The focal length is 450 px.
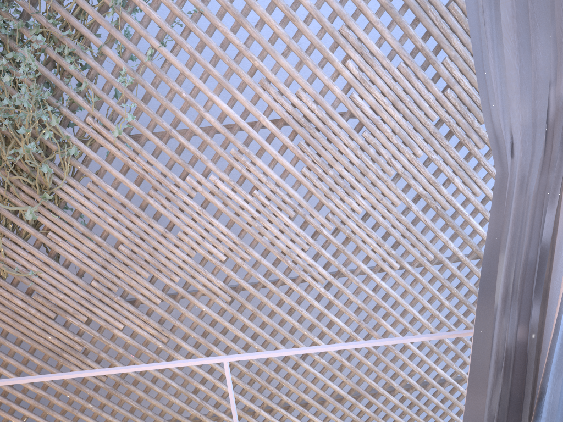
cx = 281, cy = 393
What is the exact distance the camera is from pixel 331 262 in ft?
8.06

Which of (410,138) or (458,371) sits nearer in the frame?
(410,138)

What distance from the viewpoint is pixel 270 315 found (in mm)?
2589

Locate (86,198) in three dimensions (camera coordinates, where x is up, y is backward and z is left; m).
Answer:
(0.95, -2.21, 0.95)

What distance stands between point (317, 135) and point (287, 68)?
31 cm

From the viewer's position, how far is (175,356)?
2.55 metres

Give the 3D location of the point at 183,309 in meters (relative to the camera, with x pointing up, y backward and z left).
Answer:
(0.46, -2.46, 0.53)

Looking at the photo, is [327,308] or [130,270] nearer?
[130,270]

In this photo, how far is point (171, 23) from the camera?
2.01 m

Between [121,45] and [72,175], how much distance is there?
642mm

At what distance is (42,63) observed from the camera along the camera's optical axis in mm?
2037

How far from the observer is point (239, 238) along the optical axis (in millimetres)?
2360

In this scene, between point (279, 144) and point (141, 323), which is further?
point (279, 144)

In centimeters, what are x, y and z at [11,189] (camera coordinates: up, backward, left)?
(96, -213, 127)

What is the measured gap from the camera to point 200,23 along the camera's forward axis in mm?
3005

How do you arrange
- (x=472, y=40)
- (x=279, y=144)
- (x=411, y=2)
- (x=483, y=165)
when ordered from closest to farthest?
(x=472, y=40) < (x=411, y=2) < (x=483, y=165) < (x=279, y=144)

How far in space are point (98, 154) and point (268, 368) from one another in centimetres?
214

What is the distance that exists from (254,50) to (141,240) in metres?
1.81

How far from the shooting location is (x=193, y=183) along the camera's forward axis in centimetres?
222

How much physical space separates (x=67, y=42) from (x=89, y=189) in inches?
22.9

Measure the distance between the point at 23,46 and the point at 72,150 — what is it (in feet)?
1.49

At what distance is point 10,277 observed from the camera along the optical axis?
3.67 m

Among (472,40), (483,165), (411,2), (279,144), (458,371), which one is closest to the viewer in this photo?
(472,40)
